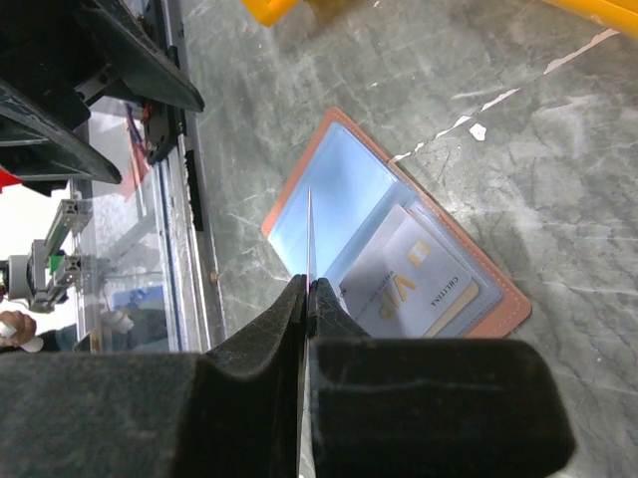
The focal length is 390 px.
<question>Estimate how far from the lens the spot at pixel (435, 243) is. Report lengths in centimeters.</question>
<answer>18.1 cm</answer>
<question>From the viewpoint of this shot, is the spot at pixel (303, 238) under 40 cm away?</question>
<answer>yes</answer>
<question>Say the depth of the spot at pixel (40, 173). Report lengths in centimeters.</question>
<answer>21.8 cm</answer>
<question>Camera-to-spot at pixel (395, 310) range in centimeters?</question>
<answer>19.5 cm</answer>
<question>Length of the straight line joining the spot at pixel (181, 259) and the spot at pixel (435, 243) in centimeters?</question>
<answer>30.4 cm</answer>
<question>depth from camera for the spot at pixel (158, 155)
Report lengths in centimeters.</question>
<answer>44.4 cm</answer>
